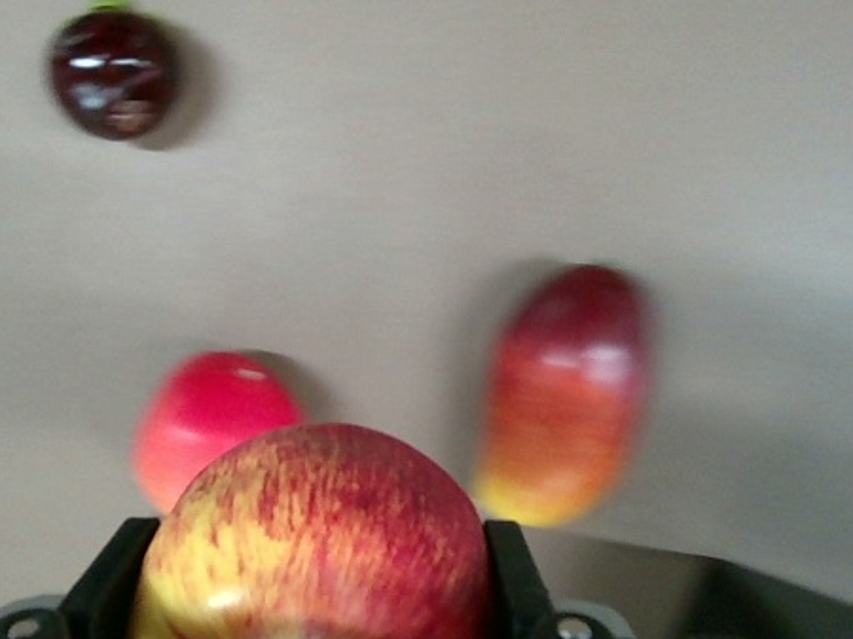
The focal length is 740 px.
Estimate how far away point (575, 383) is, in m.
0.301
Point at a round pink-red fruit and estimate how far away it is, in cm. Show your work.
Position in the image: (211, 412)
Endpoints: (134, 463), (273, 372)
Span in the image = √((273 - 134)² + (463 - 372)²) = 166 px
Physical span ≈ 7.2 cm
Depth = focal length · physical span / span in the image = 740 · 7.2 / 166 = 32.1 cm
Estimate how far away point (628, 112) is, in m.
0.342
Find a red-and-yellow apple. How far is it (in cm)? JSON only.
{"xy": [313, 592], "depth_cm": 11.8}
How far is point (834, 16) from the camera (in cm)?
32.7
